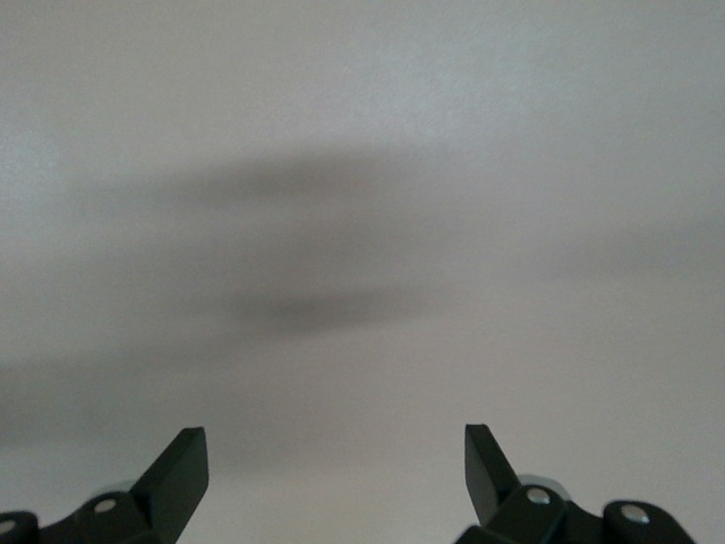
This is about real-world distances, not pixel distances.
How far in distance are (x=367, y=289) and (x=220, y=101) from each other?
171 millimetres

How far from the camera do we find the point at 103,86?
297 millimetres

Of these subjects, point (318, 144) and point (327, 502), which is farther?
point (327, 502)

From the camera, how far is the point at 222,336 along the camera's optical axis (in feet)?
1.162

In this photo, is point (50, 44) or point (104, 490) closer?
point (50, 44)

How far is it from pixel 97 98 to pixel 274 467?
32.7 cm

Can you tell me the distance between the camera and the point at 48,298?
34.5cm

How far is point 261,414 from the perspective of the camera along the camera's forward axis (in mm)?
377

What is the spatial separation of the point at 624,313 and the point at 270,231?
0.286 meters

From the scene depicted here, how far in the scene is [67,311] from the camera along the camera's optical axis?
1.141ft

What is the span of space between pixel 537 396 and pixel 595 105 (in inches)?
9.11

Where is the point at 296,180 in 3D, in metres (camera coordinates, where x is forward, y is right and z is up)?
(0.316, -0.050, 0.067)

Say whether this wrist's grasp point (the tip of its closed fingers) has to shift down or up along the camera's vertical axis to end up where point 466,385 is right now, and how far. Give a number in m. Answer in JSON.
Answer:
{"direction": "down", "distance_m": 0.034}

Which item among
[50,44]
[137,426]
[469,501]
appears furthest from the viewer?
[469,501]

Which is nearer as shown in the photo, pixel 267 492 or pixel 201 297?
pixel 201 297

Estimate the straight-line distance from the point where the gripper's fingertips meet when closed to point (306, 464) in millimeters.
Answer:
258

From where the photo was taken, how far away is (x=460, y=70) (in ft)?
0.964

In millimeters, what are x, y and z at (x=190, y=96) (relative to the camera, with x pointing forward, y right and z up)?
(299, -120, 122)

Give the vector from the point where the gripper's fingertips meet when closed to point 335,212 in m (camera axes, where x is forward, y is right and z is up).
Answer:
(0.160, -0.011, 0.105)

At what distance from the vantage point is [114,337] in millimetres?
355

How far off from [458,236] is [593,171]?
4.17 inches

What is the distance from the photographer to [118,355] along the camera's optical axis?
0.360 metres

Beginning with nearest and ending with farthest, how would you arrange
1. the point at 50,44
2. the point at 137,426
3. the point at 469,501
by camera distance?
the point at 50,44 → the point at 137,426 → the point at 469,501

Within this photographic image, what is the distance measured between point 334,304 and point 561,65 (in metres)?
0.233

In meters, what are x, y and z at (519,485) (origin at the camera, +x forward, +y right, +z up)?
(0.113, 0.040, -0.055)

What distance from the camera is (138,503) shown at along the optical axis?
0.111 m

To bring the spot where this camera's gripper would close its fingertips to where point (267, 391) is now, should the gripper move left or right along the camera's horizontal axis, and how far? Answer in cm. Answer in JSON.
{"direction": "left", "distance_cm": 7.1}
